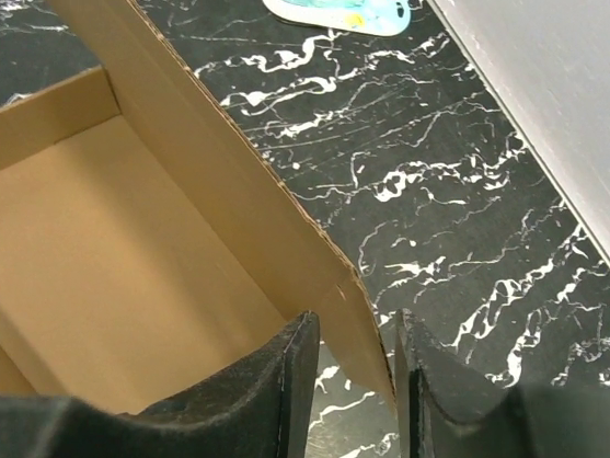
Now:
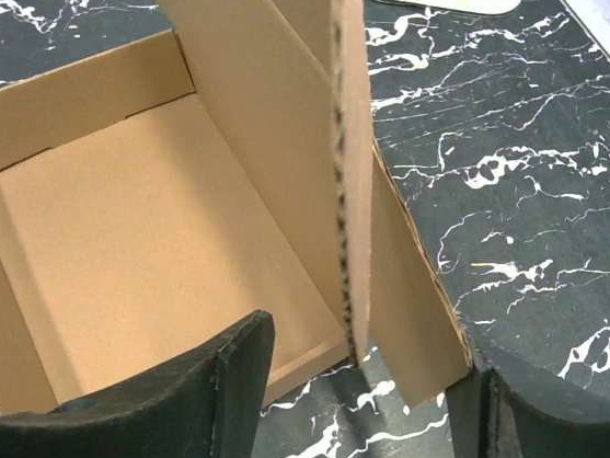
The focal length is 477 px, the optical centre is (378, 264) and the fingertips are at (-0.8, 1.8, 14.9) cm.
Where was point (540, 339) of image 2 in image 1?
[439, 319]
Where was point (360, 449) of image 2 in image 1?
[317, 421]
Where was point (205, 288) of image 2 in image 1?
[166, 299]
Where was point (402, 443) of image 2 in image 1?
[347, 411]
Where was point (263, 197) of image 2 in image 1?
[206, 218]
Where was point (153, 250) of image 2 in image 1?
[111, 269]
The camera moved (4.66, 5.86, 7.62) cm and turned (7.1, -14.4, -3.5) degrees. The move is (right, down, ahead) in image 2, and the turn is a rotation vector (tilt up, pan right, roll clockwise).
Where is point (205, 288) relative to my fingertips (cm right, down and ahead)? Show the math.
In image 1: (166, 299)
Lens distortion: small
With the camera's turn undone = (166, 299) rotated by (-7.1, 14.4, 3.5) degrees = (292, 346)
Parallax in x = 292 - 205 = 87 px
Pixels from centre = 292 - 378 = -86 px
Depth = (focal length * move right - pixels from centre * move ahead) / parallax = (477 * 4.66 - (-86) * 7.62) / 87 = (2222.82 - (-655.32)) / 87 = 2878.14 / 87 = 33.1 cm
Right of the camera = (x - centre x) * depth / focal length = (205 - 378) * 33.1 / 477 = -12.0 cm
Down from the camera = (y - centre y) * depth / focal length = (288 - 264) * 33.1 / 477 = 1.7 cm
From the fingertips = (right, down, depth) - fingertips = (-12.0, 1.7, 33.1) - (-0.8, 1.8, 14.9) = (-11.2, -0.1, 18.2) cm
Would closing now pinch that exact spot? no
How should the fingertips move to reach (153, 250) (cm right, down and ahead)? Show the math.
In image 1: (111, 269)
Lens distortion: small
With the camera's turn undone = (111, 269) rotated by (-7.1, 14.4, 3.5) degrees = (249, 314)
Parallax in x = 249 - 153 = 96 px
Pixels from centre = 249 - 378 = -129 px
Depth = (focal length * move right - pixels from centre * move ahead) / parallax = (477 * 4.66 - (-129) * 7.62) / 96 = (2222.82 - (-982.98)) / 96 = 3205.8 / 96 = 33.4 cm
Right of the camera = (x - centre x) * depth / focal length = (153 - 378) * 33.4 / 477 = -15.8 cm
Down from the camera = (y - centre y) * depth / focal length = (250 - 264) * 33.4 / 477 = -1.0 cm
From the fingertips = (right, down, depth) - fingertips = (-15.8, -1.0, 33.4) - (-0.8, 1.8, 14.9) = (-15.0, -2.8, 18.5) cm
Would closing now pinch that exact spot? no
